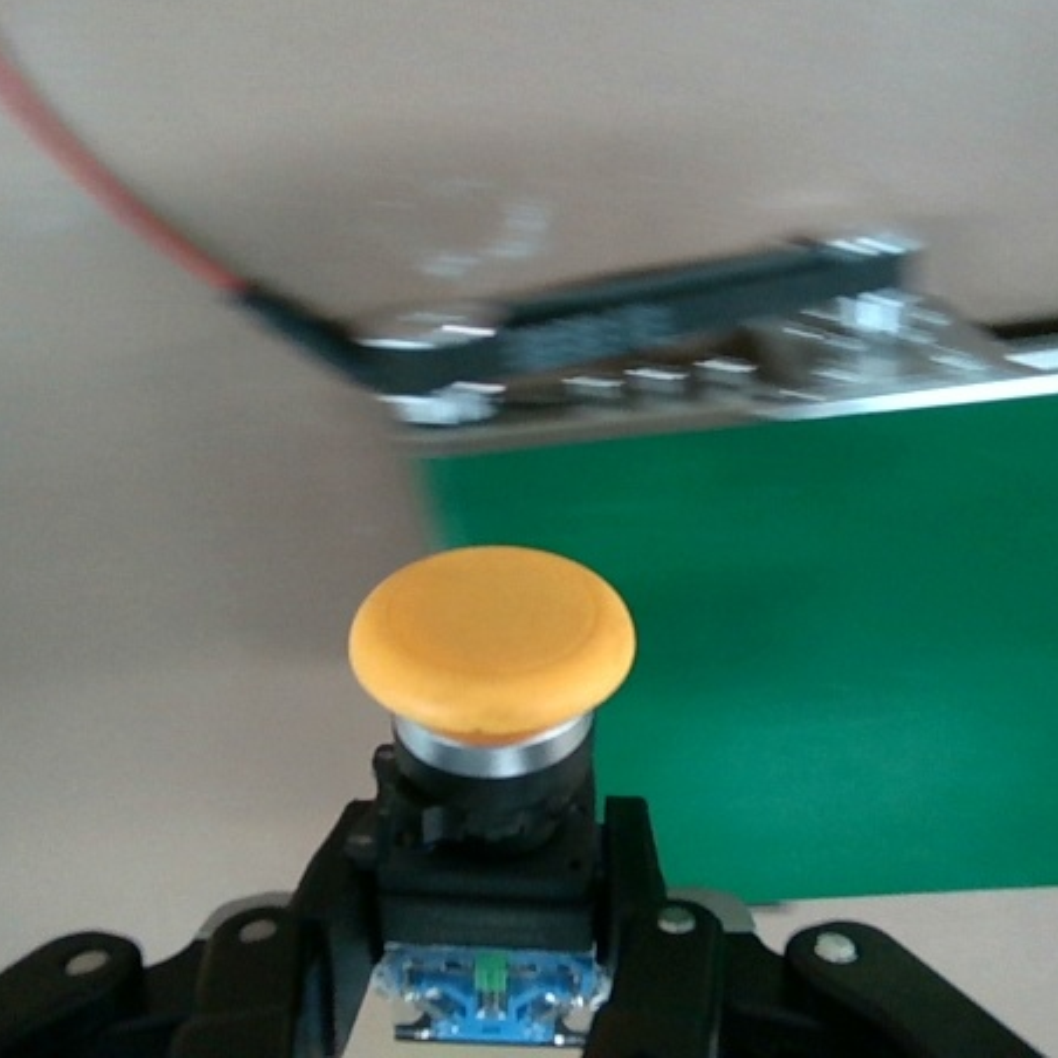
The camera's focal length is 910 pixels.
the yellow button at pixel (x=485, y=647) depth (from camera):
12.3cm
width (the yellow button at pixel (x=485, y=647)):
3.9cm
